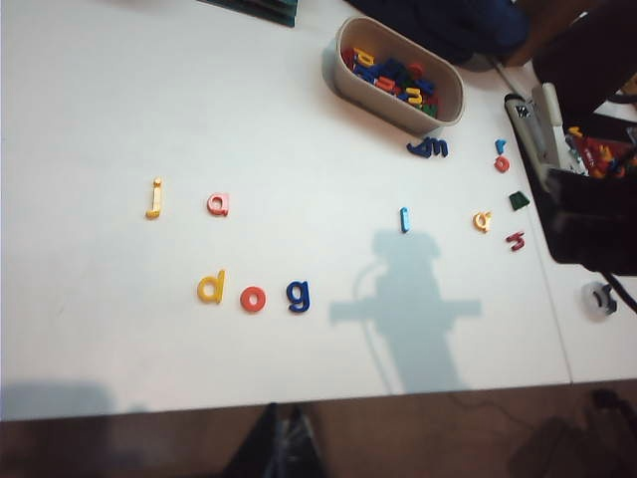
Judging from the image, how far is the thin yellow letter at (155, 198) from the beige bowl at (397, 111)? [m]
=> Approximately 0.319m
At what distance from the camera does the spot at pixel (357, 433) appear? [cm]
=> Approximately 109.5cm
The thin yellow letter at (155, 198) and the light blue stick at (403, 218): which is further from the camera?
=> The light blue stick
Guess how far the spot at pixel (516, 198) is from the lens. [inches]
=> Approximately 25.5in
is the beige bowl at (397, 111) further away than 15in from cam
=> Yes
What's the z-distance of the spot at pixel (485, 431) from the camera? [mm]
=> Approximately 1239mm
